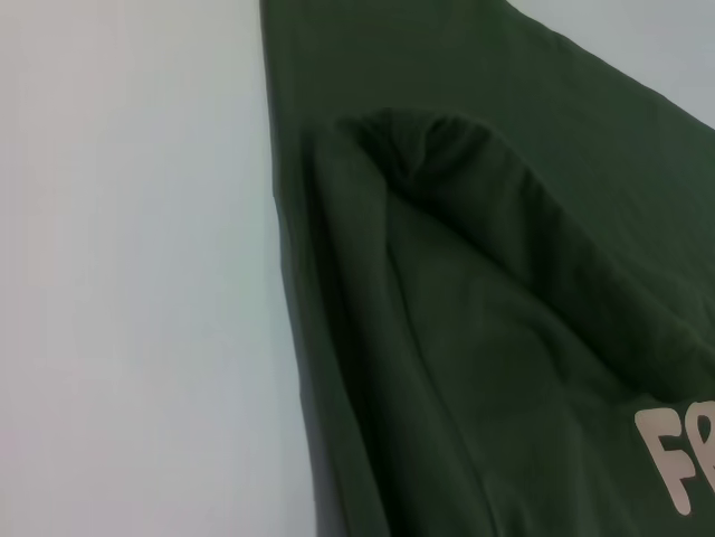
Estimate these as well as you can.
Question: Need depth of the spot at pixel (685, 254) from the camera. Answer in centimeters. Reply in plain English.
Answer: The distance from the camera to the spot at pixel (685, 254) is 44.4 centimetres.

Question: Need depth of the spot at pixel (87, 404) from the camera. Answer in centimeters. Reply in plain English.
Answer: The distance from the camera to the spot at pixel (87, 404) is 17.4 centimetres.

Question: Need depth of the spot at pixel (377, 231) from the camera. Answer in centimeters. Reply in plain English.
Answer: The distance from the camera to the spot at pixel (377, 231) is 26.6 centimetres.

